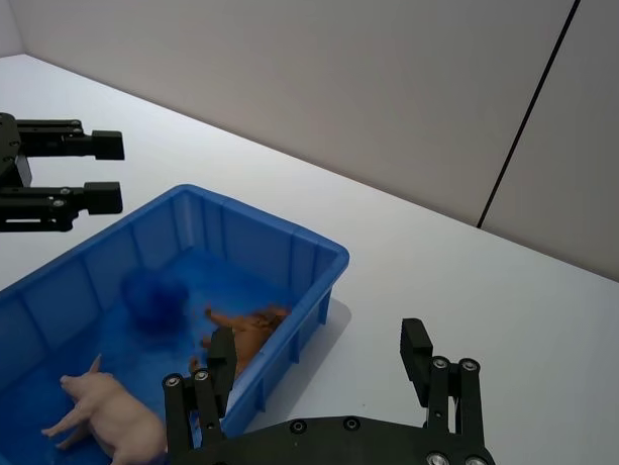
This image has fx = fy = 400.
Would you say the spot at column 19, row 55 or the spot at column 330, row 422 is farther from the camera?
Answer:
the spot at column 19, row 55
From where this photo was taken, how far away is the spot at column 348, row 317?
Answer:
around 35.8cm
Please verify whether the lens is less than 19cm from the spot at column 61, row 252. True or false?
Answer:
false
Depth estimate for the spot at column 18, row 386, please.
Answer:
around 27.4cm
